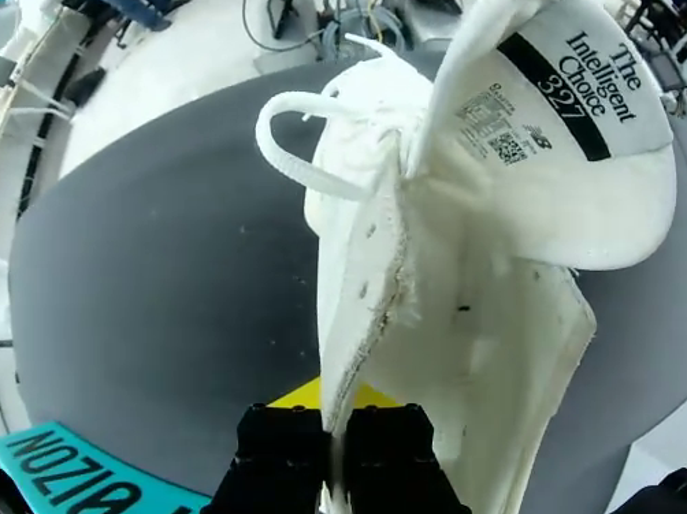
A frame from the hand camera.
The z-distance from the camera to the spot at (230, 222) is 0.211 meters.
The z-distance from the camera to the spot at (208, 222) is 0.214 meters.
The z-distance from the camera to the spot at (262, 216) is 0.207 meters.
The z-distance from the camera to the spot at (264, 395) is 0.190 meters.
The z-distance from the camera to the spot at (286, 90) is 0.220 meters.
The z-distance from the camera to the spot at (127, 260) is 0.225 meters.
